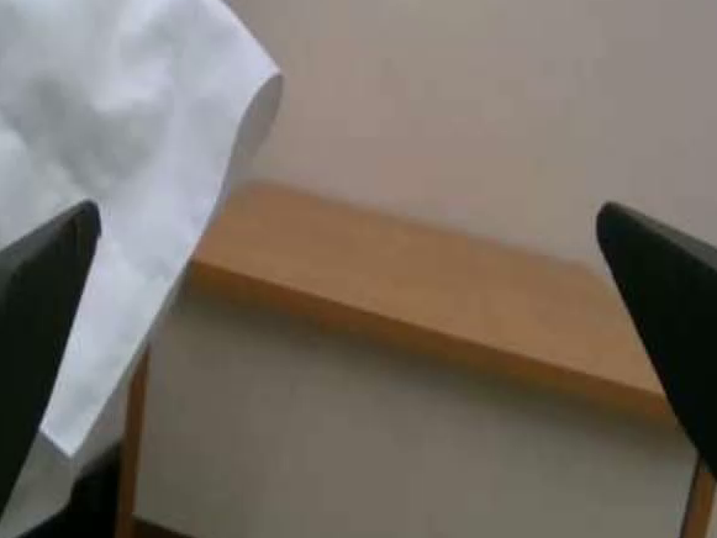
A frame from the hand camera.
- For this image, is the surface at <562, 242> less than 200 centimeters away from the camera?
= Yes.
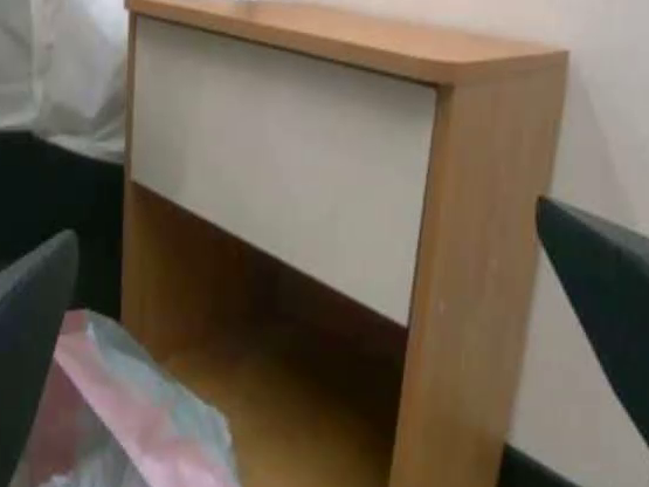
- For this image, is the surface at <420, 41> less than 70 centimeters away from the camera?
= Yes.
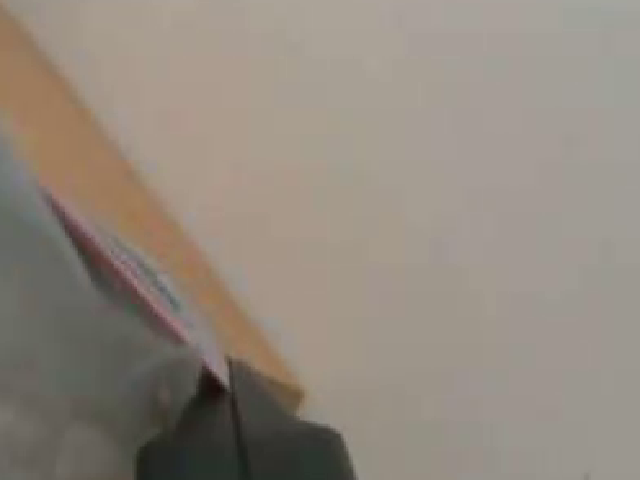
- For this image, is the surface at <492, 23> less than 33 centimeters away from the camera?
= No.
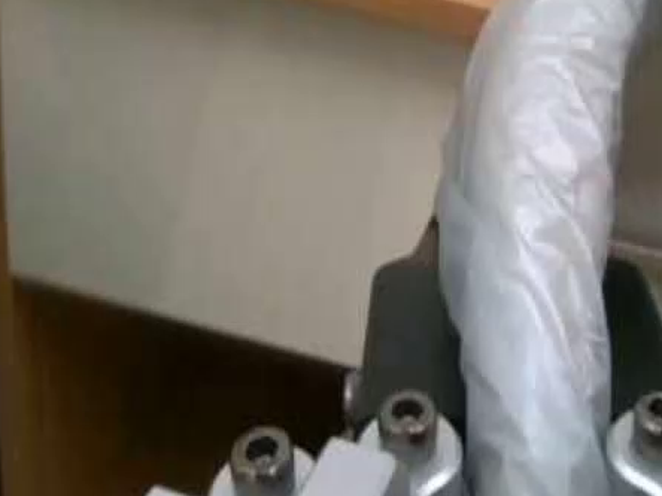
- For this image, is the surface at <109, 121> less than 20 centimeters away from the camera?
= No.
